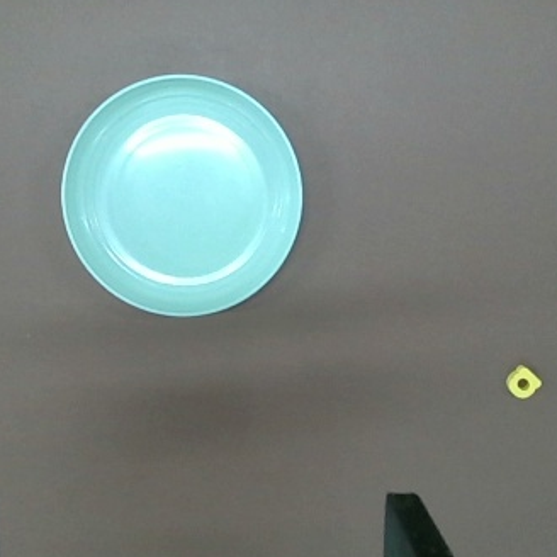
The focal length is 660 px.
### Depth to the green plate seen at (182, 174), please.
21.8in

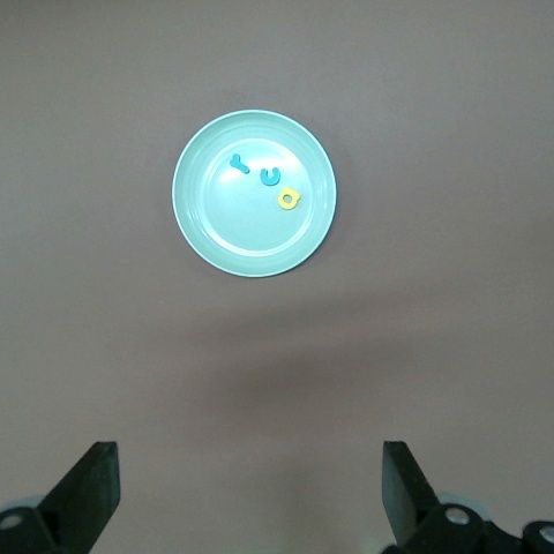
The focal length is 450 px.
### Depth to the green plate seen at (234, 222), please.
22.0in

